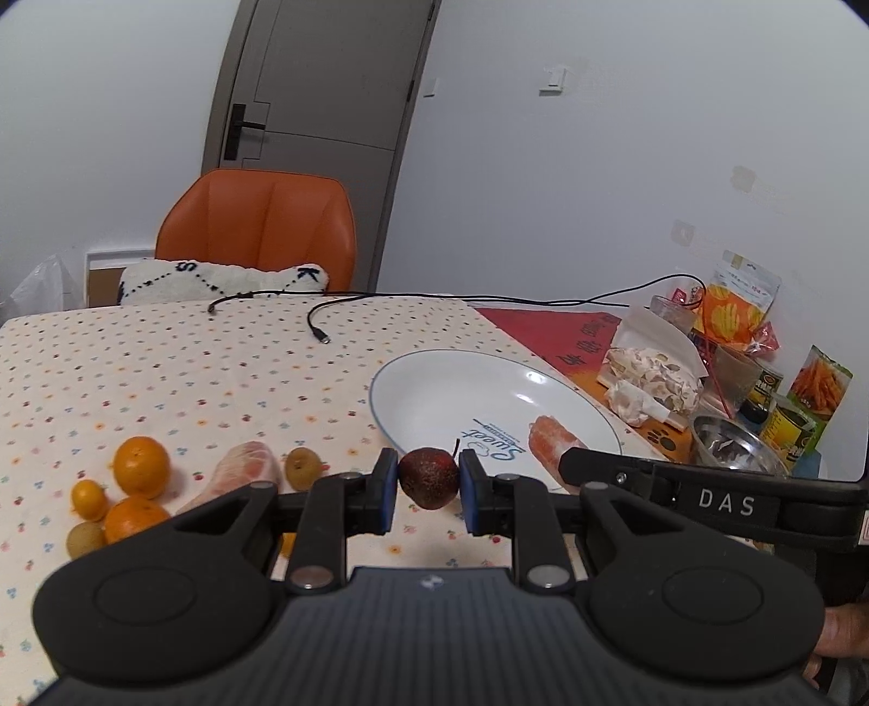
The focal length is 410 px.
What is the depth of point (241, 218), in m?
0.818
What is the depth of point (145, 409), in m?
0.260
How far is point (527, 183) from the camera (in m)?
1.122
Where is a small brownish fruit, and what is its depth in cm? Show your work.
Location: (427, 471)
Edges: (428, 447), (428, 509)
Span in pixels = 509 − 447 = 62 px
Physical span ≈ 2.3 cm
Depth = focal length × physical span ÷ span in pixels = 410 × 2.3 ÷ 62 = 15.2 cm
